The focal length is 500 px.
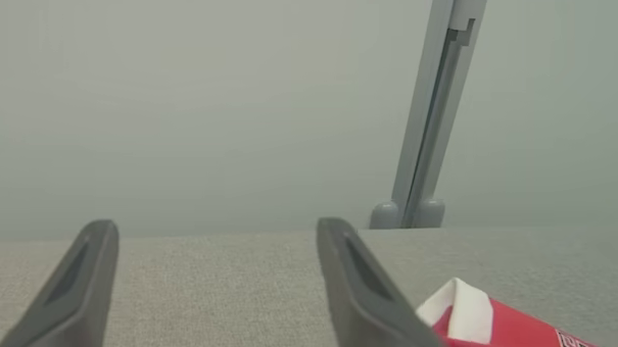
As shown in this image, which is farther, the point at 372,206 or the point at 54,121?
the point at 372,206

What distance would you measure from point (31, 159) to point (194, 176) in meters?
0.216

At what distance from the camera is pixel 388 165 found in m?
0.755

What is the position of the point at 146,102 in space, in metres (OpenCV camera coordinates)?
(-0.205, -0.091, 0.618)

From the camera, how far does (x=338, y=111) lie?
2.283 ft

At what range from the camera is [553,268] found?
16.81 inches

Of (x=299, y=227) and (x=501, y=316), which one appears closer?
(x=501, y=316)

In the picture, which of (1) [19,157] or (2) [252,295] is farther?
(1) [19,157]

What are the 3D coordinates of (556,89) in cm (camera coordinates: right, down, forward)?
(34.6, -11.8, 77.2)

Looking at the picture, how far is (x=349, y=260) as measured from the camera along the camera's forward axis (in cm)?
9.4

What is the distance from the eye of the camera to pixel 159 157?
0.654m

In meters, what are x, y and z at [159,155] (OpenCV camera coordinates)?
(-0.199, -0.024, 0.652)

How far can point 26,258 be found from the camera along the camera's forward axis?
36.6 cm

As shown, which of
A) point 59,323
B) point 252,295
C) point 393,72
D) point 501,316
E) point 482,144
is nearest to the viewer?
point 59,323

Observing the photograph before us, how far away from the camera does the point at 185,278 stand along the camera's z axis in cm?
36.1

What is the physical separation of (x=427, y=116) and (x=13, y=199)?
58.6cm

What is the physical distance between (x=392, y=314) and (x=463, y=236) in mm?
411

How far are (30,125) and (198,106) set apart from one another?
0.215 meters

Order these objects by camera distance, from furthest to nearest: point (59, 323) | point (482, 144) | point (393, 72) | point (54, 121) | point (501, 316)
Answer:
point (482, 144)
point (393, 72)
point (54, 121)
point (501, 316)
point (59, 323)

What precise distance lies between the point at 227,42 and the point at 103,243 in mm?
557

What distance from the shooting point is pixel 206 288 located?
351 millimetres

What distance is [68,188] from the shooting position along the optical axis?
63.5cm

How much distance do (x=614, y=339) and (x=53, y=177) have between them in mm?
610
